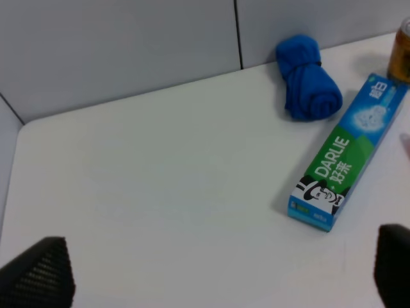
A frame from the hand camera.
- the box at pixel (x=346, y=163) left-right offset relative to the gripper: 0.168 m right
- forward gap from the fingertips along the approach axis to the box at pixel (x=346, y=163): 0.334 m
